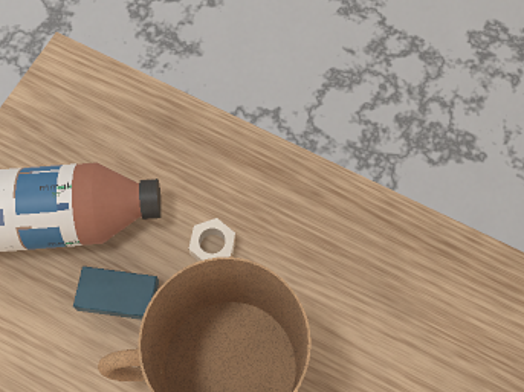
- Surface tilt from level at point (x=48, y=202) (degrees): 14
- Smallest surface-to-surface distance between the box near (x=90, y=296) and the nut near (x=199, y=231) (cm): 3.1
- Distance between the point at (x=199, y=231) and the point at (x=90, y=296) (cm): 9.3
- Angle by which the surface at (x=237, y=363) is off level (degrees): 0
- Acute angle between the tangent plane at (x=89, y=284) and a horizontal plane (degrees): 0
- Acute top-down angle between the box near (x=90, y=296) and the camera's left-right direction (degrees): 8
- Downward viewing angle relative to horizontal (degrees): 70
